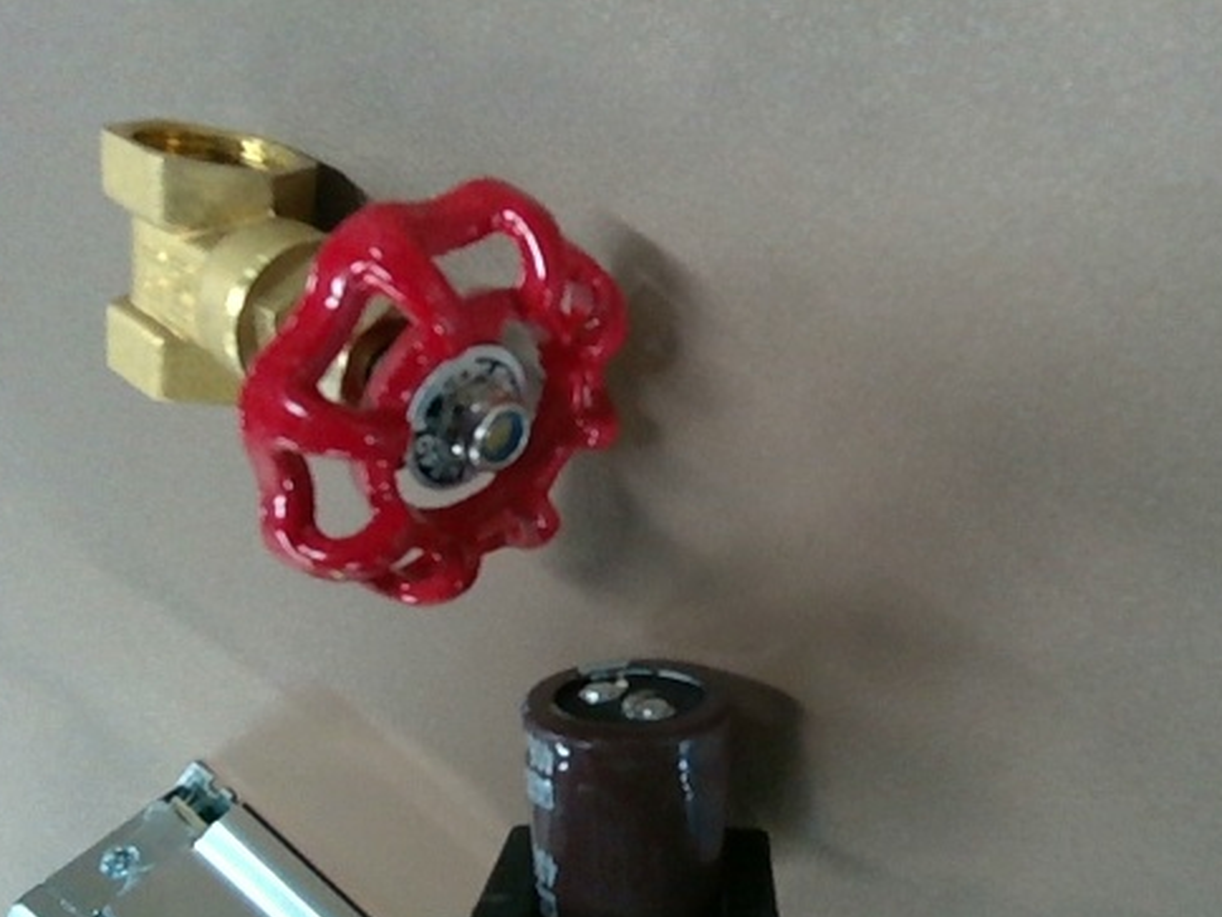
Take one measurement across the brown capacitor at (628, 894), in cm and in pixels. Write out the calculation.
Physical size ~ 2.5 cm
Edges: (539, 894), (718, 894)
Size in the image = 718 - 539 = 179 px
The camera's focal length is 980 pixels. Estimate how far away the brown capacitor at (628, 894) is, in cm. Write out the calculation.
Depth = focal length * physical size / size in the image = 980 * 2.5 / 179 = 13.7 cm
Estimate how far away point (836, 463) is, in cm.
13.0
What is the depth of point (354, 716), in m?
0.182
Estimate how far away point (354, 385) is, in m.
0.102
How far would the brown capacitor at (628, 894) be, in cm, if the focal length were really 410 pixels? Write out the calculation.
Depth = focal length * physical size / size in the image = 410 * 2.5 / 179 = 5.7 cm
